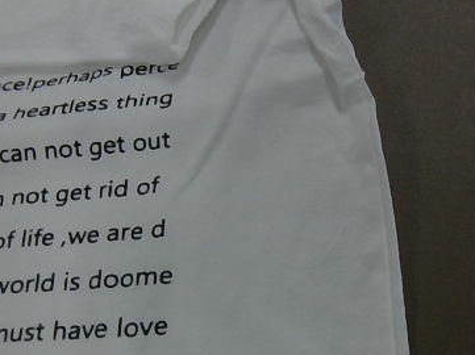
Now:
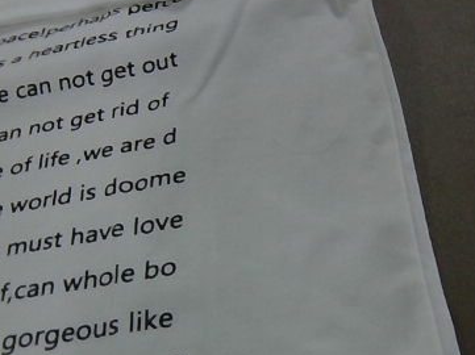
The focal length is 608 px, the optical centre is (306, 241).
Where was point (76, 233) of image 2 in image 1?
[59, 327]
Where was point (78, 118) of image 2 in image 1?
[64, 193]
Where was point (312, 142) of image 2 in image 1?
[303, 257]
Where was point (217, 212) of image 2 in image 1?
[203, 323]
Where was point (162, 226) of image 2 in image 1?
[146, 332]
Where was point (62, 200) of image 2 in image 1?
[45, 287]
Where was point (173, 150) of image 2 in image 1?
[161, 245]
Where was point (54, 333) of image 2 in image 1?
out of view
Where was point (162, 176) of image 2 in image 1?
[148, 274]
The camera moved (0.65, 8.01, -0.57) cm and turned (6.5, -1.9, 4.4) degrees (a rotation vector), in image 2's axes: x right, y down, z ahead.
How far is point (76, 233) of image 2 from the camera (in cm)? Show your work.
In image 1: (59, 327)
Lens distortion: small
Without the rotation = (59, 327) rotated by (-6.5, 1.9, -4.4) degrees = (87, 416)
Disparity in y = 416 - 233 = 183 px
Pixels from centre = 416 - 241 = 175 px
Depth = (focal length * move down - pixels from centre * move ahead) / disparity = (608 * 8.01 - 175 * (-0.57)) / 183 = (4870.08 - (-99.75)) / 183 = 4969.83 / 183 = 27.2 cm
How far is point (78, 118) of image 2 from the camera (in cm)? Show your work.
In image 1: (64, 193)
Lens distortion: small
Without the rotation = (64, 193) rotated by (-6.5, 1.9, -4.4) degrees = (87, 280)
Disparity in y = 280 - 118 = 162 px
Pixels from centre = 280 - 241 = 39 px
Depth = (focal length * move down - pixels from centre * move ahead) / disparity = (608 * 8.01 - 39 * (-0.57)) / 162 = (4870.08 - (-22.23)) / 162 = 4892.31 / 162 = 30.2 cm
